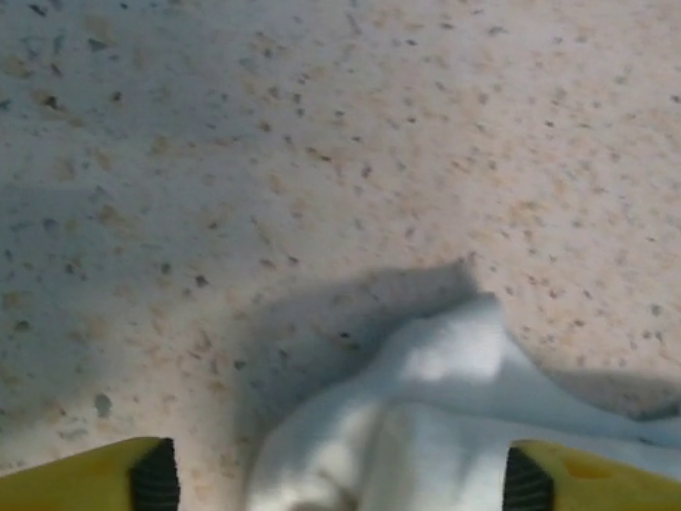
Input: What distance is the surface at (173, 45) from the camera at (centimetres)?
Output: 11.1 centimetres.
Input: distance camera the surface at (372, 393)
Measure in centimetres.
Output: 13.5 centimetres.
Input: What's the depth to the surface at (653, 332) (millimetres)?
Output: 189 millimetres.
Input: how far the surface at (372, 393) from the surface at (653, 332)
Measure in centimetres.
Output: 10.9 centimetres.
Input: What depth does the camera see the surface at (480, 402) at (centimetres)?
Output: 15.0 centimetres.
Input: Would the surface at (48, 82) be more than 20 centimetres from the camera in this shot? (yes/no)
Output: No.
